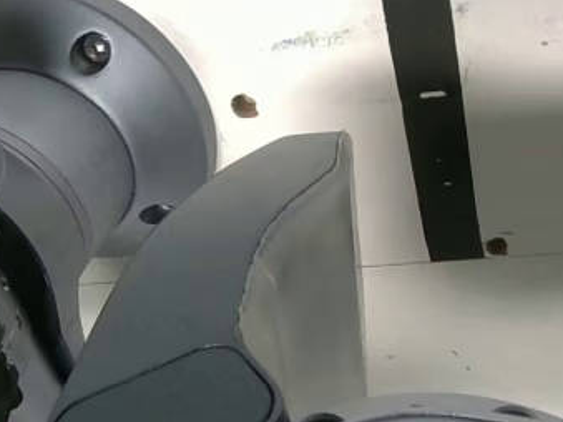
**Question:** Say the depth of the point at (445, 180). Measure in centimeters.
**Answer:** 22.0 cm

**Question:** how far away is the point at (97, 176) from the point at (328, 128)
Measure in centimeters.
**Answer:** 7.5 cm

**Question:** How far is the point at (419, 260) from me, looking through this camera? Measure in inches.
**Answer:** 9.5 in

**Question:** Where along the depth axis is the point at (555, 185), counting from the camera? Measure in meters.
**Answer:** 0.212 m

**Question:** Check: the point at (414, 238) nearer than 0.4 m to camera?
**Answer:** yes

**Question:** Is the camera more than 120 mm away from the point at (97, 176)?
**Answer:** yes

